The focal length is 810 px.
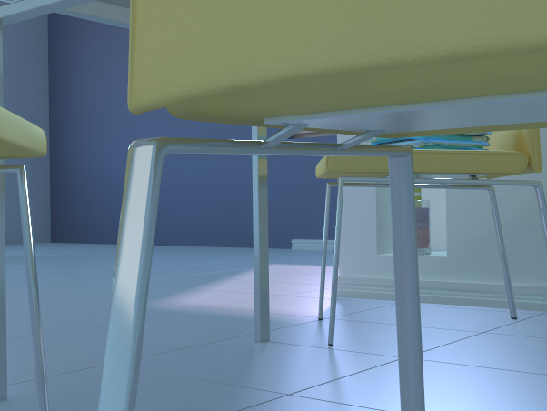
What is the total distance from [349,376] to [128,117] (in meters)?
5.10

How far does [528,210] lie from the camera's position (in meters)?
2.11

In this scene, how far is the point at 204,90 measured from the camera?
1.43ft

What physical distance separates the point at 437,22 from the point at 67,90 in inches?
257

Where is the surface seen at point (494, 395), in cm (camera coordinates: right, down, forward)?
(31, 27, 116)

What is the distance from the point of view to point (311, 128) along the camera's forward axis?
0.65 metres

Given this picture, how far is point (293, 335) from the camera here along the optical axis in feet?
5.62

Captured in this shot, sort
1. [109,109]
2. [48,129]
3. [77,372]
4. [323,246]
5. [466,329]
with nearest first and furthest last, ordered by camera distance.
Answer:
[77,372], [466,329], [323,246], [109,109], [48,129]

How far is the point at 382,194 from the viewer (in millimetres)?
2400

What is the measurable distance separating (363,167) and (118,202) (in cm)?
486

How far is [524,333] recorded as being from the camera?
1.72 m

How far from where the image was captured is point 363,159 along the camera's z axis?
1564mm

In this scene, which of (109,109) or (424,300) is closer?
(424,300)

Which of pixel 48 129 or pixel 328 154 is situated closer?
pixel 328 154

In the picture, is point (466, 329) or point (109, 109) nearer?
point (466, 329)

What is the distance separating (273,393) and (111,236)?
5.26m

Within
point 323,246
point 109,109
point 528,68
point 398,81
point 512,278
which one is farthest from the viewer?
point 109,109

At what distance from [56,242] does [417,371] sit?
244 inches

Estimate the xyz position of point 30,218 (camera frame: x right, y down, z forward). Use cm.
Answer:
(-31, 2, 100)

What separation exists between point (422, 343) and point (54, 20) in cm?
580

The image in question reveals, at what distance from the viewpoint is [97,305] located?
89.4 inches

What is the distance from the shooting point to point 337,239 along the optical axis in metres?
1.56

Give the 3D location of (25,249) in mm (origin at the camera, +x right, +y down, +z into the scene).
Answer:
(-307, 55, 983)
